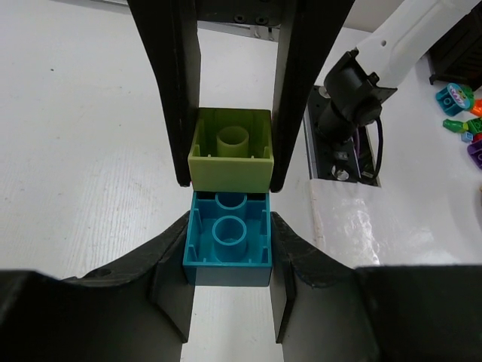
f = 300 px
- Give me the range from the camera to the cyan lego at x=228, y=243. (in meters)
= 0.123
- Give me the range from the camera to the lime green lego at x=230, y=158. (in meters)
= 0.110
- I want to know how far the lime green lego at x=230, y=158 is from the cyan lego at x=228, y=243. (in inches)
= 1.4
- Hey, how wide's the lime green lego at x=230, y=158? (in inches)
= 1.2
